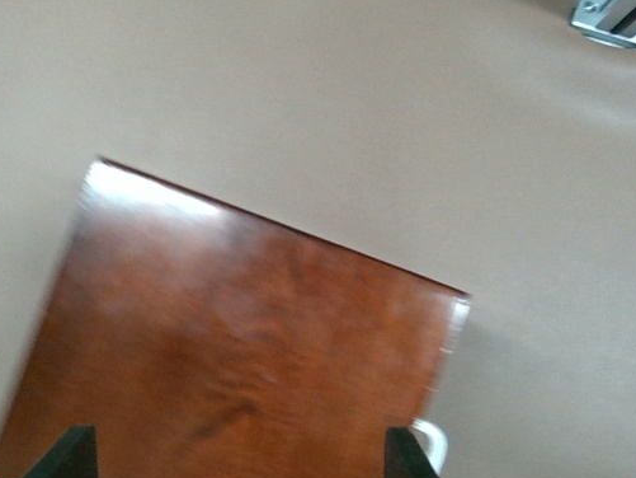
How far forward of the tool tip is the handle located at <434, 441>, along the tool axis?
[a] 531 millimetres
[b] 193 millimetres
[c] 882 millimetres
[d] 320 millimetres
[b]
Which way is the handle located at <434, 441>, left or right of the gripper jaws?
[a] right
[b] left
[a]
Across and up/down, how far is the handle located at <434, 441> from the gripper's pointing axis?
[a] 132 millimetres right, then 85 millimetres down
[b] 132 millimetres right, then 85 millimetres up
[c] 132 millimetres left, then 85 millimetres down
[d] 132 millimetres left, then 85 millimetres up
[a]
